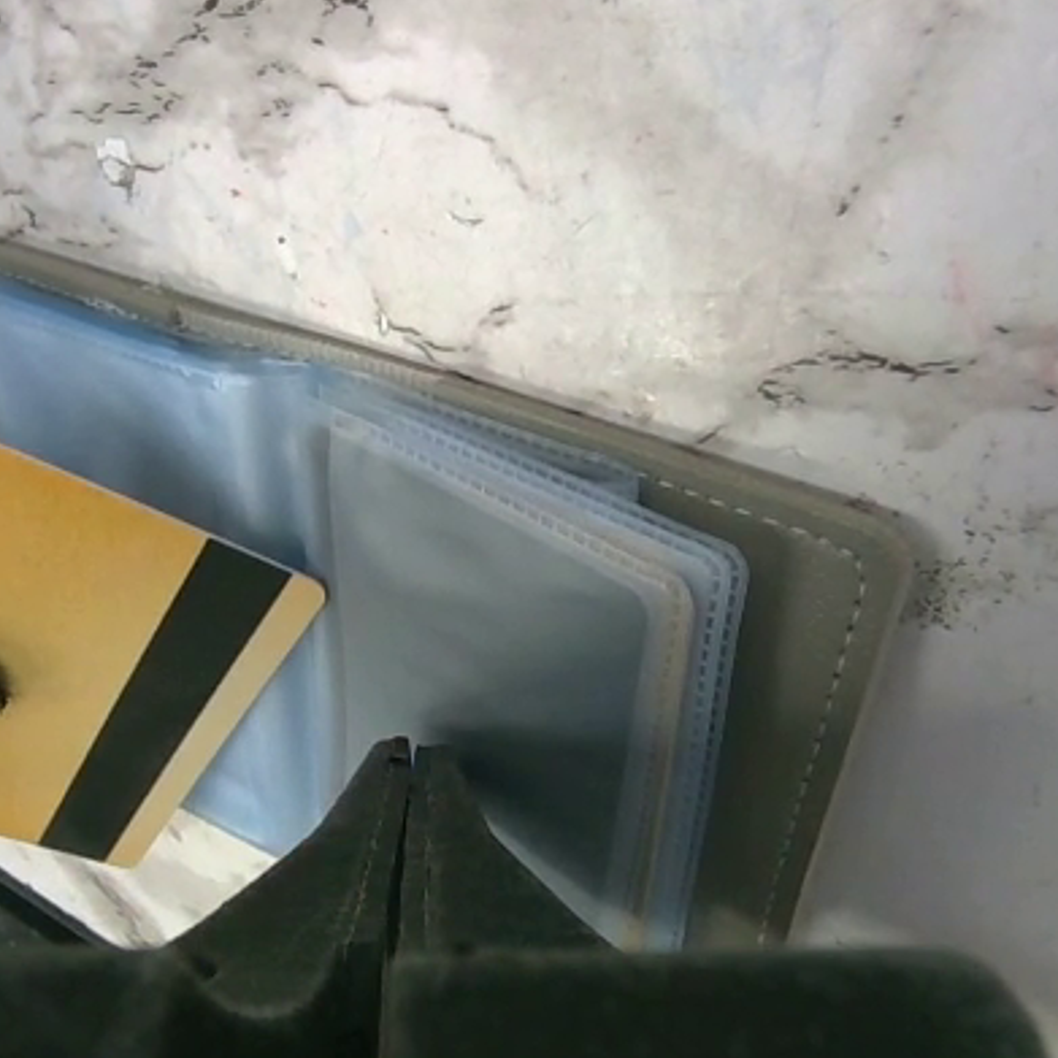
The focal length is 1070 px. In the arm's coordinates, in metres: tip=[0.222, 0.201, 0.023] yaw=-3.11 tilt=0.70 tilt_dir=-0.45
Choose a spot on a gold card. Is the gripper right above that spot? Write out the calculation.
Gold card: at (133, 634)
Going straight down, the gripper lands at: (479, 720)
Error right in the picture ≈ -0.046 m
Error up in the picture ≈ 0.011 m
Picture right, in the arm's axes = (cos(yaw), sin(yaw)) = (cos(-3.11), sin(-3.11)) = (-1.000, -0.032)
Picture up, in the arm's axes = (-sin(yaw), cos(yaw)) = (0.032, -1.000)
Move = error right * picture right + error up * picture up = -0.046 * (-1.000, -0.032) + 0.011 * (0.032, -1.000) = (0.046, -0.010) m
Goal = tip + move = (0.222, 0.201) + (0.046, -0.010) = (0.268, 0.191) m
Distance to move = sqrt(0.046^2 + (-0.010)^2) = 0.047 m
Lined up (within 0.02 m)? 0.047 >= 0.02, so no
